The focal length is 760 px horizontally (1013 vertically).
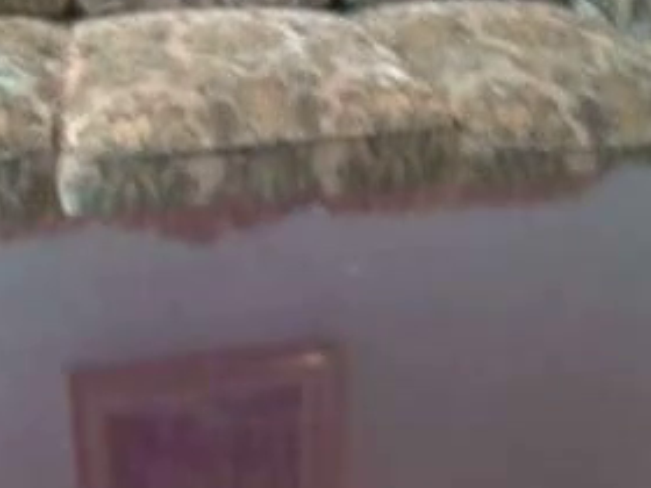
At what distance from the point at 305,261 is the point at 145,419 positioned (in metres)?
0.21

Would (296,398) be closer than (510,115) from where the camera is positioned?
Yes

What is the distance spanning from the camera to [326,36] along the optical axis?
1358 mm

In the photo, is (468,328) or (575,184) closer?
(468,328)

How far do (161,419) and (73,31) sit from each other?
109.2 cm

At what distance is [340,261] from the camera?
628mm

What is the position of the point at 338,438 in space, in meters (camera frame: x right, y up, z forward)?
(0.007, -0.088, 0.453)

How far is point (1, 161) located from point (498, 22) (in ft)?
3.06

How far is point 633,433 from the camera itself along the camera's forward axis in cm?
47.3

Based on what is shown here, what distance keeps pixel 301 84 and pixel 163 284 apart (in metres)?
0.57

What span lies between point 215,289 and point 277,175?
1.548ft

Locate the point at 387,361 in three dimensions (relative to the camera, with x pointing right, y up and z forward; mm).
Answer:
(41, -61, 519)

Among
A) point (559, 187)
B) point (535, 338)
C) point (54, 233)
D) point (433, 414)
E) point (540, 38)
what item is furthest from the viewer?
point (540, 38)

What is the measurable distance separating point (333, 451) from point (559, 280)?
0.864ft

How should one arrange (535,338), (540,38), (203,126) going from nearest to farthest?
(535,338)
(203,126)
(540,38)

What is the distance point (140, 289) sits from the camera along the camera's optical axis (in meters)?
0.58

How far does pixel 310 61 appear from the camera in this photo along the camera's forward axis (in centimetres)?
120.0

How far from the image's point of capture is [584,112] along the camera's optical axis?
1182mm

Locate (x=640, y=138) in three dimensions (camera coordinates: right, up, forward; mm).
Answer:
(464, 114, 1188)

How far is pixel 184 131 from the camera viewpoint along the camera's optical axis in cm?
102.5

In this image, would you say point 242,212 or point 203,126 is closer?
point 242,212

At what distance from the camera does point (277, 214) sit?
679mm

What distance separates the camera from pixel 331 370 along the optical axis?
0.51m
